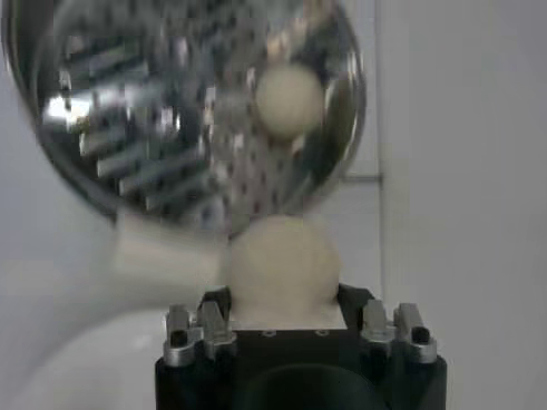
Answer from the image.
<question>the depth at pixel (62, 142)?</question>
<answer>309 millimeters</answer>
<question>Estimate depth: pixel (449, 260).</question>
<answer>485 millimeters</answer>
<question>Guess how far pixel (202, 216) is from the lens.</question>
<answer>348 millimeters</answer>
<question>Using depth, how far is pixel (402, 176) from pixel (62, 142)?</question>
<answer>483 millimeters</answer>
<question>does pixel (402, 176) exceed 800 millimeters in distance from the camera</question>
<answer>no</answer>
